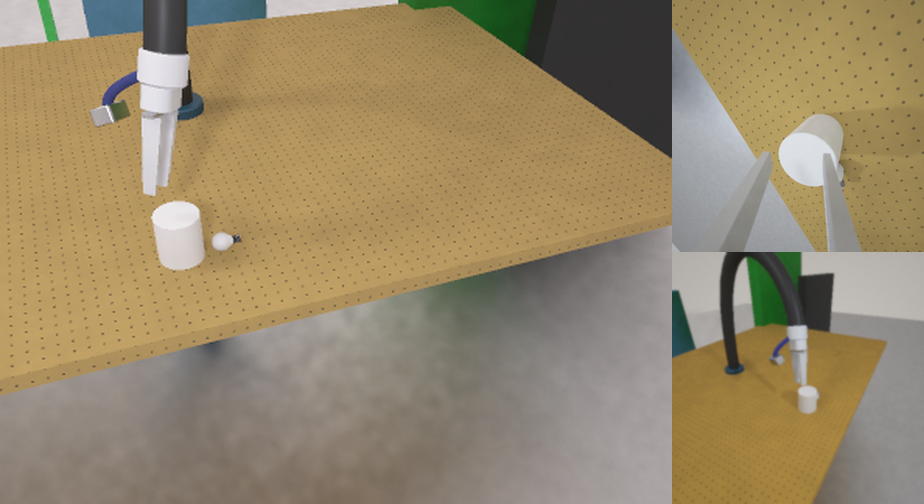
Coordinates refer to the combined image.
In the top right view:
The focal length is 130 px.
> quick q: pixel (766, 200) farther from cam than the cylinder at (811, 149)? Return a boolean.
true
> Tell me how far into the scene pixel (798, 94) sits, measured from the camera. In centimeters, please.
About 19.2 cm from the camera.
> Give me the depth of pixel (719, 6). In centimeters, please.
Depth: 19.6 cm.
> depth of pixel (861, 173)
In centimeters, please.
I'd say 19.5 cm.
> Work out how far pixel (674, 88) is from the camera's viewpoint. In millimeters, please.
Depth: 1288 mm.
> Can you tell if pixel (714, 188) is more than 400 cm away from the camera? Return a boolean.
false
